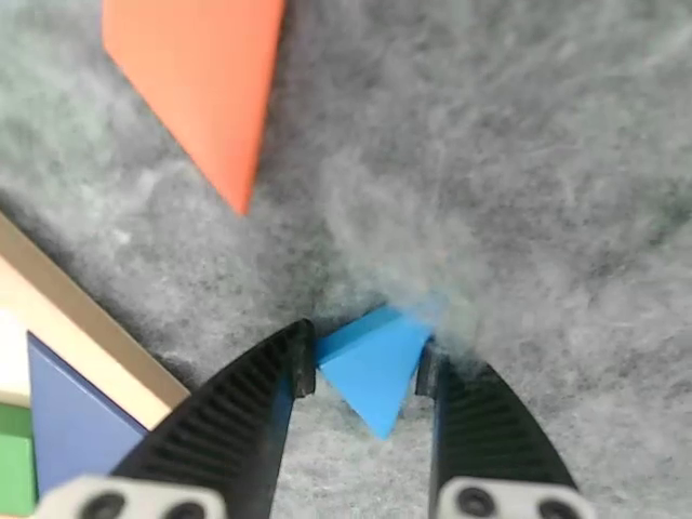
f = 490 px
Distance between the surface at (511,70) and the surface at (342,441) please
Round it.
10 cm
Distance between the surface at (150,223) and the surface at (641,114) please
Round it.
10 cm
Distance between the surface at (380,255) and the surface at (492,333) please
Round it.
4 cm
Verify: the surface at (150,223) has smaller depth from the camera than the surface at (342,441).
Yes
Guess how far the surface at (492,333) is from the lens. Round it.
12 cm
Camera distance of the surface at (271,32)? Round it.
7 cm
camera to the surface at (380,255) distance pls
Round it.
11 cm
